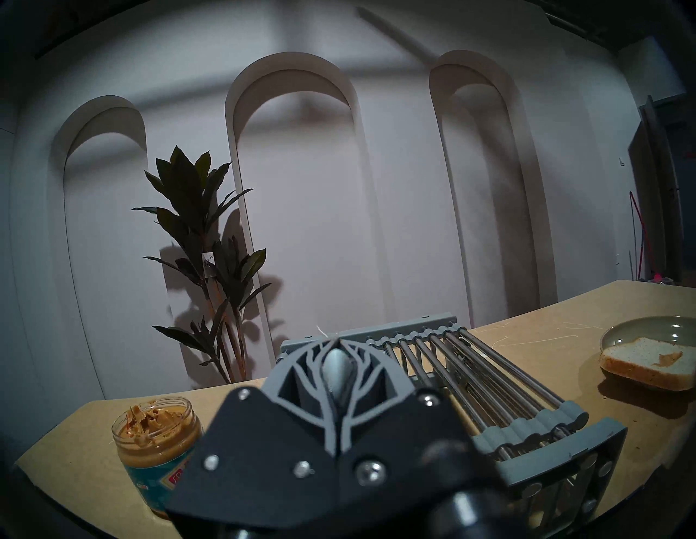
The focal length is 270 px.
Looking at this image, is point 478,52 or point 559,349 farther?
point 478,52

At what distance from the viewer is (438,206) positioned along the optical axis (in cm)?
163.8

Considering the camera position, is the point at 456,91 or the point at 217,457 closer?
the point at 217,457

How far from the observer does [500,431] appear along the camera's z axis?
0.402 ft

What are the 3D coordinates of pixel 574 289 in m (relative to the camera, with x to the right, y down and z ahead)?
(1.804, 0.171, 1.809)

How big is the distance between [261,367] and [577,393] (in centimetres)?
154.6

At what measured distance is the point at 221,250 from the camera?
136.0 cm

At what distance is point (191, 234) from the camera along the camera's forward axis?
1.207 m

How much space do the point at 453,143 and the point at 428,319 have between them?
195.3 cm

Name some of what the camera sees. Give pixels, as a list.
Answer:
- knife (333,370)

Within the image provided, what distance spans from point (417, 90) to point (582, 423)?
195.9cm

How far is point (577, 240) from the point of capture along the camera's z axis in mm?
1798

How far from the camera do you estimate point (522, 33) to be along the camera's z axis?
1.712m

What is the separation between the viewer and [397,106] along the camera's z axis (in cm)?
157.8

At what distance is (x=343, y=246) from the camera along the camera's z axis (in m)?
1.749

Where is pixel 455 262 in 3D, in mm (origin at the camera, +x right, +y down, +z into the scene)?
(728, -31, 1669)

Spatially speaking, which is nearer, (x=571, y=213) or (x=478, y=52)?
(x=478, y=52)

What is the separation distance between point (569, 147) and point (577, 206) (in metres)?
0.477
